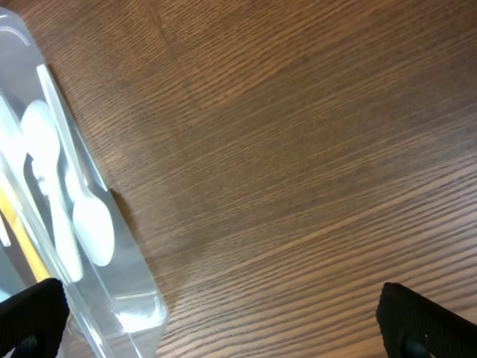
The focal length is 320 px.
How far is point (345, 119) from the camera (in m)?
0.23
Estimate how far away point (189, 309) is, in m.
0.29
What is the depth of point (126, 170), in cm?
26.4
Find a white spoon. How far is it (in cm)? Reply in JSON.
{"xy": [38, 128], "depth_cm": 26.7}
